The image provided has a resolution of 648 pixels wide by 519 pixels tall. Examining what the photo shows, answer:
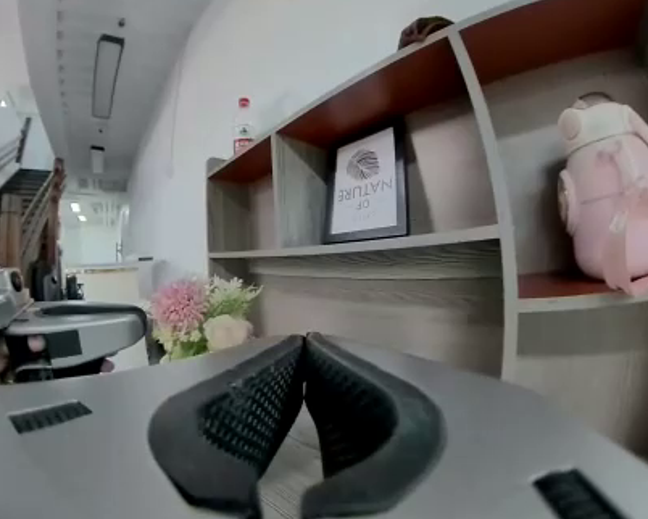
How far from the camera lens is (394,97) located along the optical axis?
31.5cm

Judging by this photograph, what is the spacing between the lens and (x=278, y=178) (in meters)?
0.405

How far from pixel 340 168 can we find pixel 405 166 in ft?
0.435

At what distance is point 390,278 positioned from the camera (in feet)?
1.372

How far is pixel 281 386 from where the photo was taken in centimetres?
9.3

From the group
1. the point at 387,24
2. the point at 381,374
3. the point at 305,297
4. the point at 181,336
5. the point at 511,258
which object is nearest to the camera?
the point at 381,374

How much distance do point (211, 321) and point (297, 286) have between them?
333 millimetres

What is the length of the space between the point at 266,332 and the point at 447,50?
2.412 feet

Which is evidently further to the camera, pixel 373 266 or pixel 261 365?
pixel 373 266

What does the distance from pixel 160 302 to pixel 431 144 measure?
1.479 feet

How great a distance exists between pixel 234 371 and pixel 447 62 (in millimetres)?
376

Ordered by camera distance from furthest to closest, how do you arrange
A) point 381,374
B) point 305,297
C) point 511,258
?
point 305,297 > point 511,258 > point 381,374

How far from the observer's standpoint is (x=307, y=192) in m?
0.454

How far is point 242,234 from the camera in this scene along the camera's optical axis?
697 mm

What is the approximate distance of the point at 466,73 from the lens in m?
0.188

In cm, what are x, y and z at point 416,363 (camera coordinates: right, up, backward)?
(3.4, -3.8, -8.6)

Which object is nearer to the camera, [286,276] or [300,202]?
[300,202]

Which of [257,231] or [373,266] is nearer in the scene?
[373,266]

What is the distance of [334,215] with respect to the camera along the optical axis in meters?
0.445

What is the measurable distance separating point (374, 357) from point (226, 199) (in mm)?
675

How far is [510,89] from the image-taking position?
0.253 meters

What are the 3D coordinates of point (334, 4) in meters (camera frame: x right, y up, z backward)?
(0.042, 0.617, -0.398)

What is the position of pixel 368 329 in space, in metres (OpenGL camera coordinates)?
(0.084, -0.134, -0.466)
